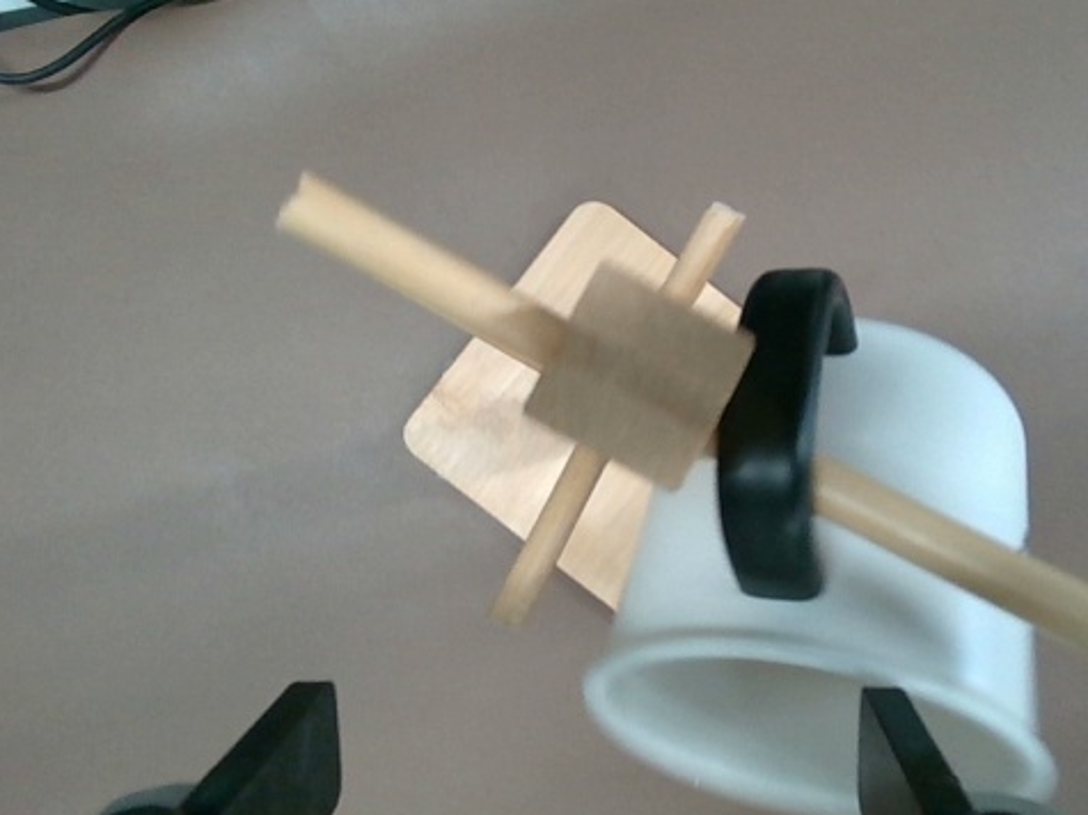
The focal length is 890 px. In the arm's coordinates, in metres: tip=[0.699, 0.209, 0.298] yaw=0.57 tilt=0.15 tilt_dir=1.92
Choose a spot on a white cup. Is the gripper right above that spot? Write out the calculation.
White cup: pixel (727, 687)
Going straight down, the gripper lands at: (604, 695)
Error right in the image ≈ 0.029 m
Error up in the image ≈ -0.005 m
Image right, in the arm's axes = (cos(yaw), sin(yaw)) = (cos(0.57), sin(0.57)) = (0.842, 0.540)
Image up, in the arm's axes = (-sin(yaw), cos(yaw)) = (-0.540, 0.842)
Move = error right · image right + error up · image up = 0.029 · (0.842, 0.540) + (-0.005) · (-0.540, 0.842) = (0.027, 0.011) m
New position = tip + move = (0.699, 0.209) + (0.027, 0.011) = (0.726, 0.220) m
Length of the move = √(0.027² + 0.011²) = 0.029 m
Lined up (within 0.02 m)? 0.029 ≥ 0.02, so no
